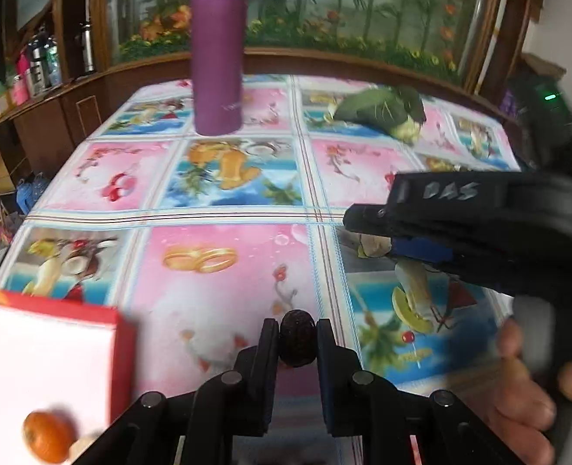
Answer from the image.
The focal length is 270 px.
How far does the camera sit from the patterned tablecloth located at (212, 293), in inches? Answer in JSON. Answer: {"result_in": 6.5}
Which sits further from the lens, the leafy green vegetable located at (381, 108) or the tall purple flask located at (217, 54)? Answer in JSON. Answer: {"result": "leafy green vegetable"}
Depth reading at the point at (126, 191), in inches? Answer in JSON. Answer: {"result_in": 9.0}
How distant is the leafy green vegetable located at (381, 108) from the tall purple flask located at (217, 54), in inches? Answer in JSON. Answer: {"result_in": 9.0}
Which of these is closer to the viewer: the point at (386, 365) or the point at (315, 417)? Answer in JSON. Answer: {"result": "point at (315, 417)"}
